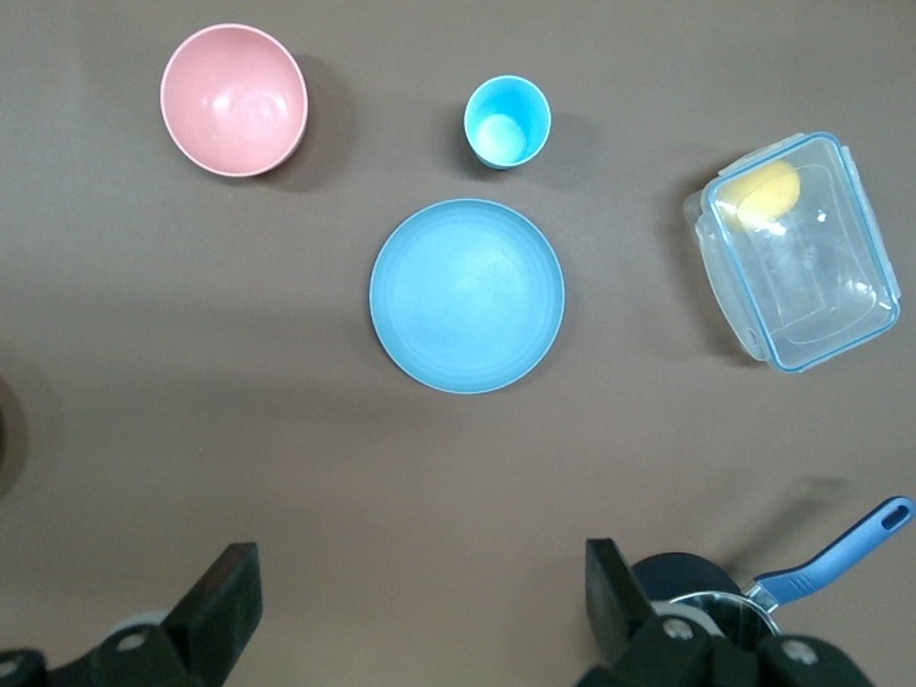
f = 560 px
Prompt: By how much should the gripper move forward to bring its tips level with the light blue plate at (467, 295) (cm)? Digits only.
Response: 43

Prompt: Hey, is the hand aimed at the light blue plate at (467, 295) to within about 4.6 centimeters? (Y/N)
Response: N.

